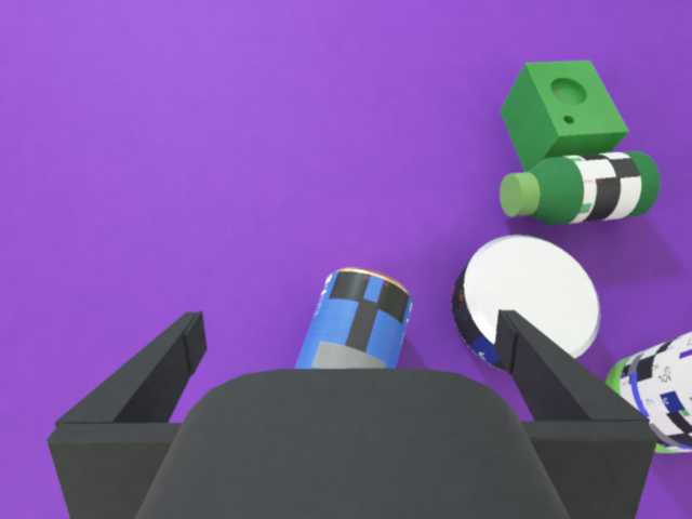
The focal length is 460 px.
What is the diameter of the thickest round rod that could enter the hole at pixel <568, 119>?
~0.3 in
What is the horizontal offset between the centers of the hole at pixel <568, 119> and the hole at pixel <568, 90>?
~1.2 in
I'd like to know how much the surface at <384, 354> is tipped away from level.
~40°
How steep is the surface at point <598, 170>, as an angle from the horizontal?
~3°
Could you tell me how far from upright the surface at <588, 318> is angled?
~90°
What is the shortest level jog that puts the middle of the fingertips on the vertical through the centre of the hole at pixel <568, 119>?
~9.7 in
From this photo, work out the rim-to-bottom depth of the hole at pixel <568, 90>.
~0.2 in
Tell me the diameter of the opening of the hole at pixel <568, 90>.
~1.1 in
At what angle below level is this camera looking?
~63°
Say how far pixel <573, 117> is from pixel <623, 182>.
~2.3 in
